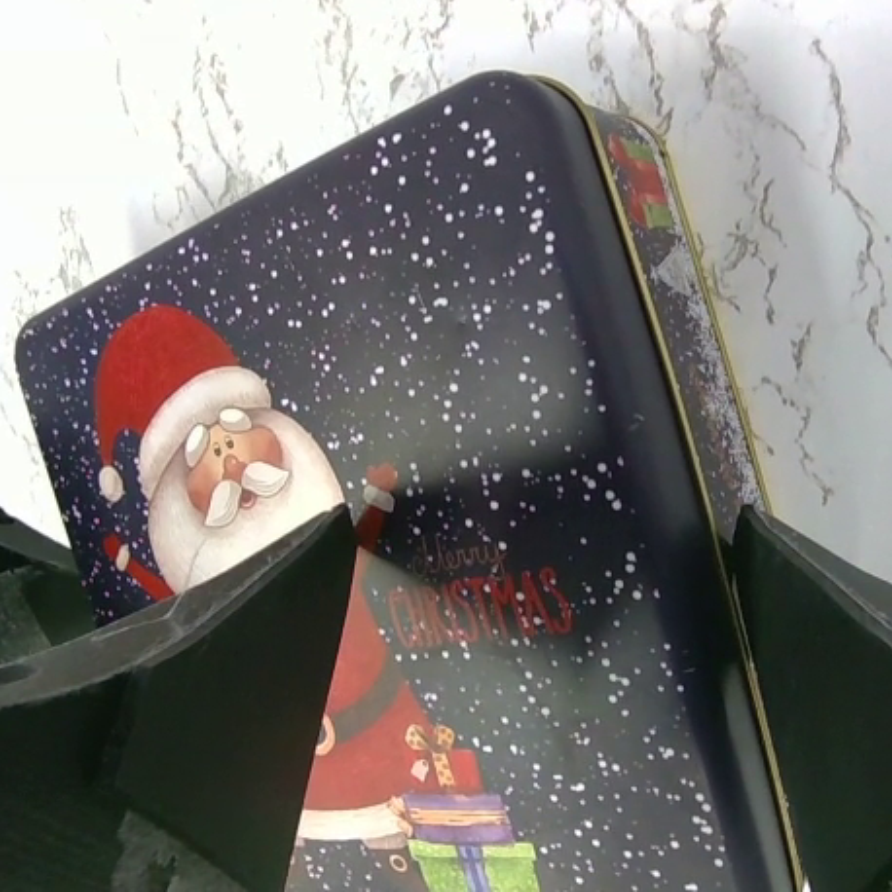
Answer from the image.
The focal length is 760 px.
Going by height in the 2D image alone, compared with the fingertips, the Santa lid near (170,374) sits higher.
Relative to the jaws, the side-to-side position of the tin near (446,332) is 0.016 m to the left.
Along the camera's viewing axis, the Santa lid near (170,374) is 0.171 m out.
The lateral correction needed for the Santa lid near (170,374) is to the left.
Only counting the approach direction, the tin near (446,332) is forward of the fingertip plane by 0.019 m.
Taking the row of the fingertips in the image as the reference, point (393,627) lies below it.
